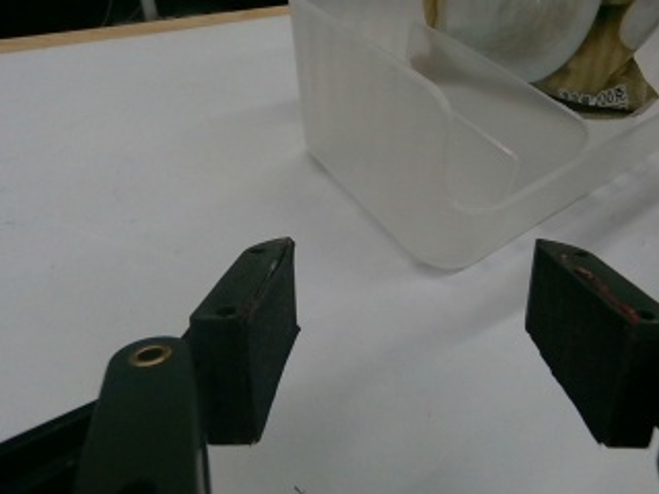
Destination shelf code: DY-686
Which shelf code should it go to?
DY-686

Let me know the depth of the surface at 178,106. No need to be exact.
299 mm from the camera.

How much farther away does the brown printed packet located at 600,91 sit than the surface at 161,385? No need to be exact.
Close to 164 mm.

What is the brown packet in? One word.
bin

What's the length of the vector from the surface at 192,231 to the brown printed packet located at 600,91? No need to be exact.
I get 226 mm.

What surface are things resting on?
a white tabletop

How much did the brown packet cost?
can't tell from the photo

